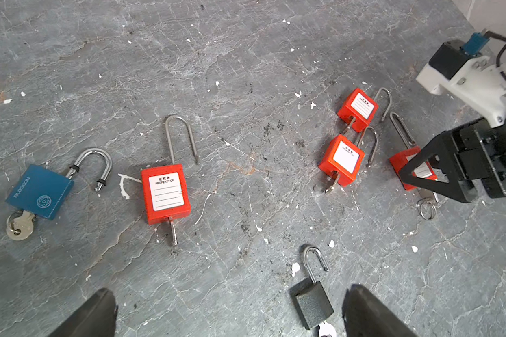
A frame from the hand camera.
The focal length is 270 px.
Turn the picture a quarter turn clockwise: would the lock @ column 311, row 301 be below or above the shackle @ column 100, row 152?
Below.
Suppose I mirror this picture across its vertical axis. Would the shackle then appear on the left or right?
Right.
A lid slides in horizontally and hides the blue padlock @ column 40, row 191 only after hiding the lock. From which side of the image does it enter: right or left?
Right.
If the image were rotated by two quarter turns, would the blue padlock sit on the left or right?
Right.
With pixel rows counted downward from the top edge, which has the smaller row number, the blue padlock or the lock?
The blue padlock.
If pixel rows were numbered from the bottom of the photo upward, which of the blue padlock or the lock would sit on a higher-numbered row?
The blue padlock.
